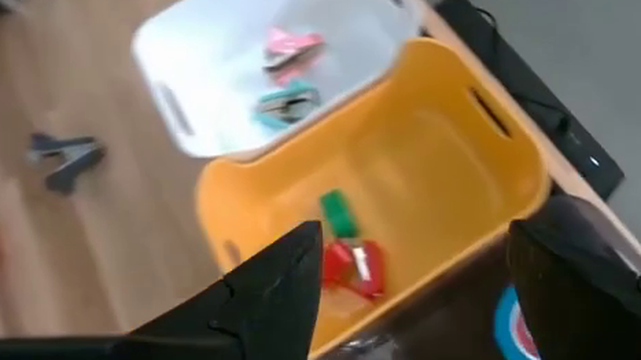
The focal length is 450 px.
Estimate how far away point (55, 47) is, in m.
0.459
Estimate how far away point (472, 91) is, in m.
0.310
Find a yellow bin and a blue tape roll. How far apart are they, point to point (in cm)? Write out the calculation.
Yellow bin: at (424, 153), depth: about 36.0 cm
Blue tape roll: at (514, 340), depth: about 26.0 cm
Difference in the image plane: about 11.9 cm
Depth difference = 36.0 - 26.0 = 10.0 cm
Total distance = sqrt(difference in the image plane^2 + depth difference^2) = sqrt(11.9^2 + 10.0^2) = 15.5 cm
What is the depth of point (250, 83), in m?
0.403
